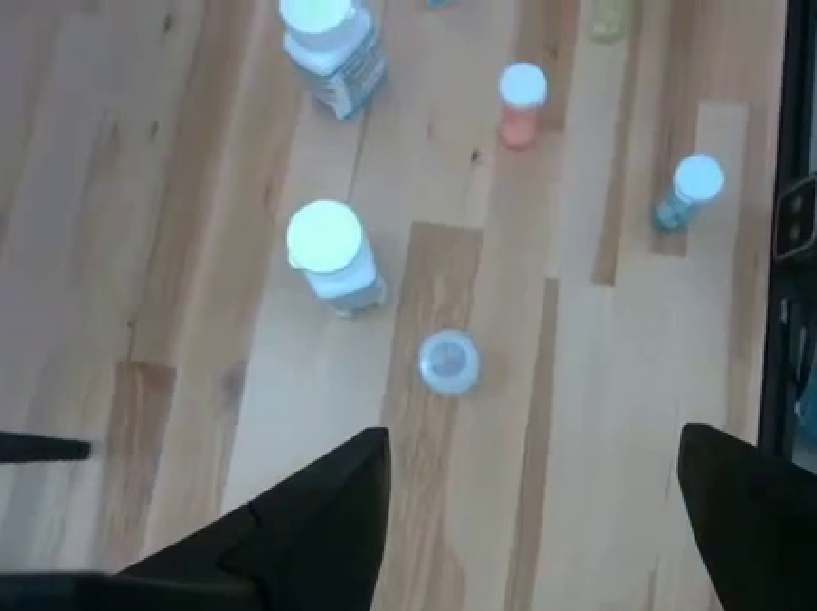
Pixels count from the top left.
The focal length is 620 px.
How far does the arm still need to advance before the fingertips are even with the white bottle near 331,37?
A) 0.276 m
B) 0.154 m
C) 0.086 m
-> A
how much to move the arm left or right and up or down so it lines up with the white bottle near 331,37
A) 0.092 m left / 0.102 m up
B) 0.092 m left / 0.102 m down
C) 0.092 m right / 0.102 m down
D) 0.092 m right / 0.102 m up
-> A
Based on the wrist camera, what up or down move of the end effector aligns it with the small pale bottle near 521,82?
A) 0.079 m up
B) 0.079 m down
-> A
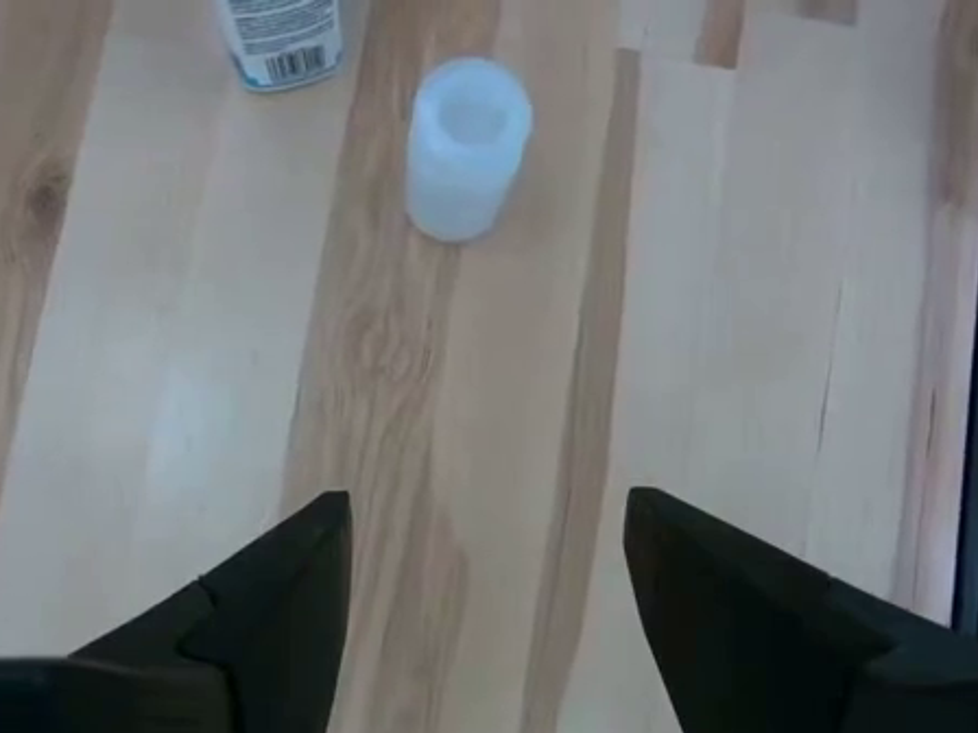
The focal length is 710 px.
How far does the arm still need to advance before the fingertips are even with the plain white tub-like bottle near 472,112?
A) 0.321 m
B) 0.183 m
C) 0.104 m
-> C
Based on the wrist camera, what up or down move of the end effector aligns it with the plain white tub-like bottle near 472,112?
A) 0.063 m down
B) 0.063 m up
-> B
